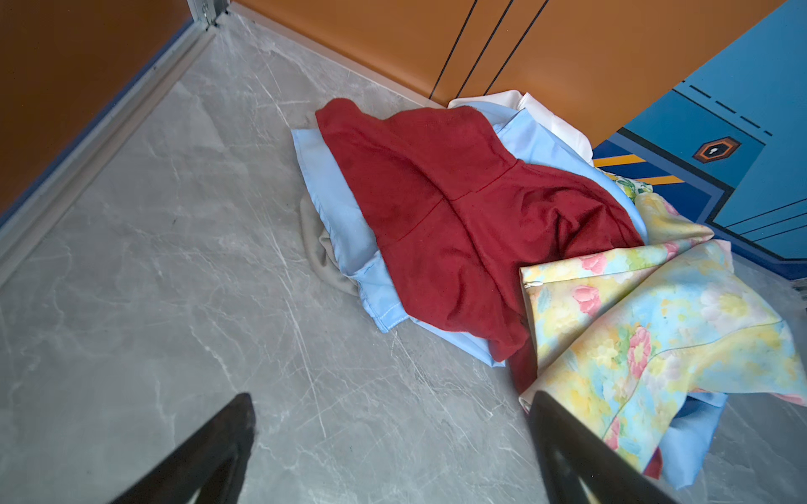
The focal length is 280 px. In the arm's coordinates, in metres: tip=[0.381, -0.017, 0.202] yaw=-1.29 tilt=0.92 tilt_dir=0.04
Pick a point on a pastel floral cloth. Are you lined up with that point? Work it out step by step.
Pastel floral cloth: pixel (648, 322)
Going straight down, the gripper lands at: (330, 392)
Gap right in the image ~ 0.301 m
Gap up in the image ~ 0.058 m
Image right, in the arm's axes = (cos(yaw), sin(yaw)) = (cos(-1.29), sin(-1.29)) = (0.277, -0.961)
Image up, in the arm's axes = (-sin(yaw), cos(yaw)) = (0.961, 0.277)
Move = gap right * image right + gap up * image up = 0.301 * (0.277, -0.961) + 0.058 * (0.961, 0.277) = (0.139, -0.273) m
Target = tip + move = (0.381, -0.017) + (0.139, -0.273) = (0.520, -0.290) m
Distance to move = sqrt(0.139**2 + (-0.273)**2) = 0.306 m
Lined up (within 0.02 m)? 0.306 >= 0.02, so no
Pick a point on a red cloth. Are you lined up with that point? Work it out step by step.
Red cloth: pixel (469, 214)
Going straight down, the gripper lands at: (330, 392)
Gap right in the image ~ 0.113 m
Gap up in the image ~ 0.149 m
Image right, in the arm's axes = (cos(yaw), sin(yaw)) = (cos(-1.29), sin(-1.29)) = (0.277, -0.961)
Image up, in the arm's axes = (-sin(yaw), cos(yaw)) = (0.961, 0.277)
Move = gap right * image right + gap up * image up = 0.113 * (0.277, -0.961) + 0.149 * (0.961, 0.277) = (0.174, -0.067) m
Target = tip + move = (0.381, -0.017) + (0.174, -0.067) = (0.555, -0.084) m
Distance to move = sqrt(0.174**2 + (-0.067)**2) = 0.186 m
Lined up (within 0.02 m)? 0.186 >= 0.02, so no
